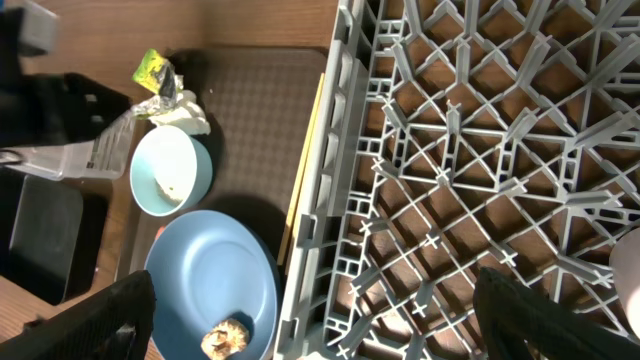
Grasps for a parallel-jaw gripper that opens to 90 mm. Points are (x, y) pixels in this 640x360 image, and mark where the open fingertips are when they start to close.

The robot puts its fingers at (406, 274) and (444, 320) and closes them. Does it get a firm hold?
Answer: Yes

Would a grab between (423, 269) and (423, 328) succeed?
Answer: Yes

